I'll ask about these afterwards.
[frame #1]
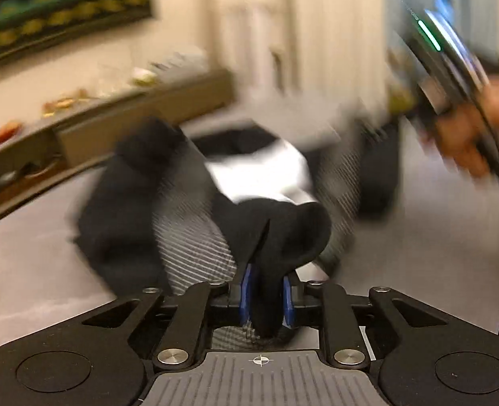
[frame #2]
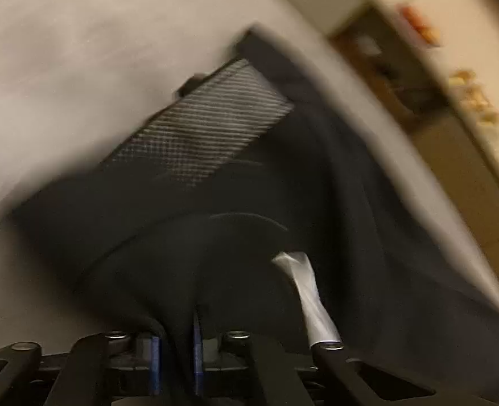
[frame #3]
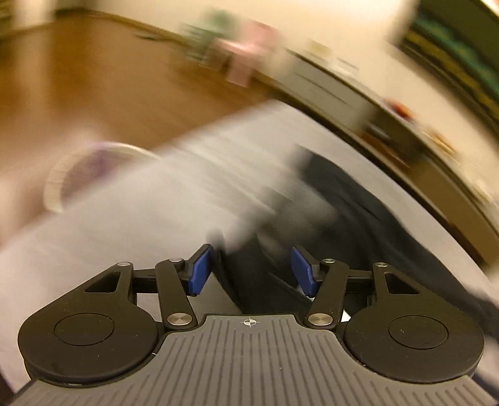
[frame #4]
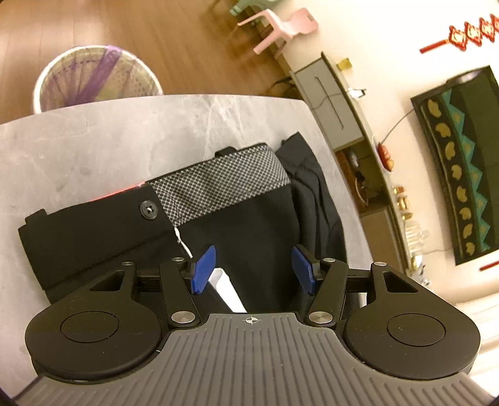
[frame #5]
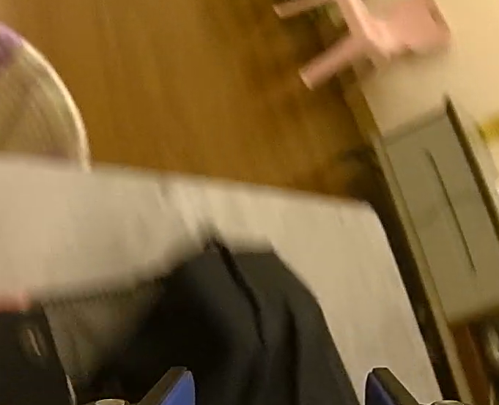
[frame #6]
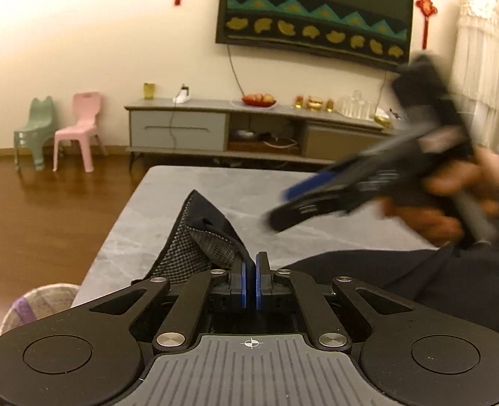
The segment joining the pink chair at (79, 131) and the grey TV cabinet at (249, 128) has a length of 4 ft.
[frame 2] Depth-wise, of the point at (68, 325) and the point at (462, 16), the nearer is the point at (68, 325).
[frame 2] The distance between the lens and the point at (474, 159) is 5 ft.
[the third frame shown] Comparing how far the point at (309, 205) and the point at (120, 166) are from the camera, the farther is the point at (120, 166).
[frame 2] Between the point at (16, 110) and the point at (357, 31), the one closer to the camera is the point at (16, 110).
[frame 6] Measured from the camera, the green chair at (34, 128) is 5 ft away.
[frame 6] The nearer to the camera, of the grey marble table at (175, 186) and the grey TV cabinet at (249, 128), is the grey marble table.
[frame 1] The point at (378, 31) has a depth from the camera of 6 ft.
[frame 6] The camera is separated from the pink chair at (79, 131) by 6 ft.
